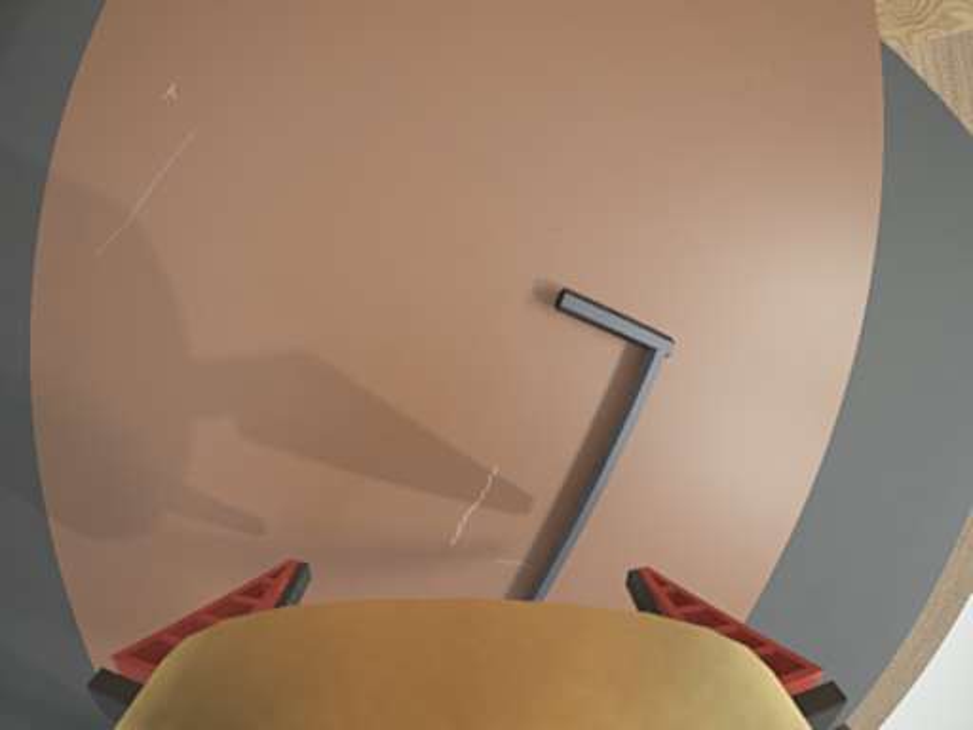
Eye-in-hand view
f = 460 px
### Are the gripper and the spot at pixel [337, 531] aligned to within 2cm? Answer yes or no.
no

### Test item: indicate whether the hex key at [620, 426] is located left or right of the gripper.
right

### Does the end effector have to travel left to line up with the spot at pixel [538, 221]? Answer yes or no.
no

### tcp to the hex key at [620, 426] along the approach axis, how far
1.5cm

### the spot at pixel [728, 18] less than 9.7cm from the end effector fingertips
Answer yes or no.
no

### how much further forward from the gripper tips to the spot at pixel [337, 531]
1.0cm

